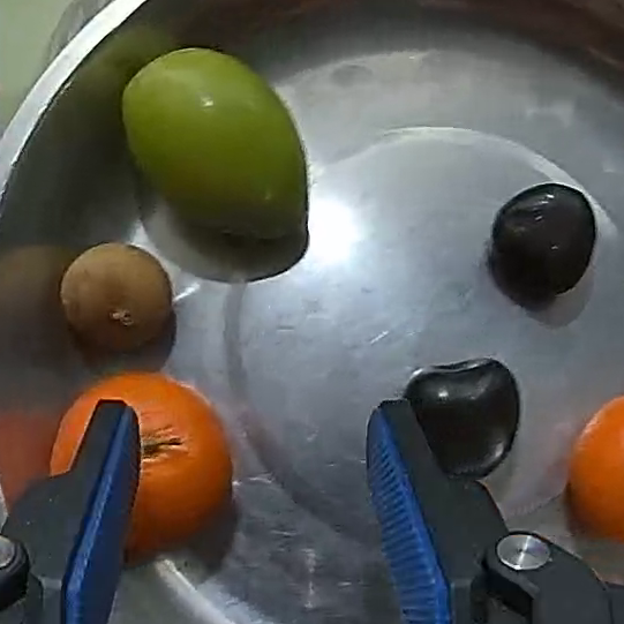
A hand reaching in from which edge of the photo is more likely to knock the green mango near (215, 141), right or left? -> left
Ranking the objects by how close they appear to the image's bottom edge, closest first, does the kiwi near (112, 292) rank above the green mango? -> yes
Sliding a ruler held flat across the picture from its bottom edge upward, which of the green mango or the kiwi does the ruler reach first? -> the kiwi
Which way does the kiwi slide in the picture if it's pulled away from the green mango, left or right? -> left
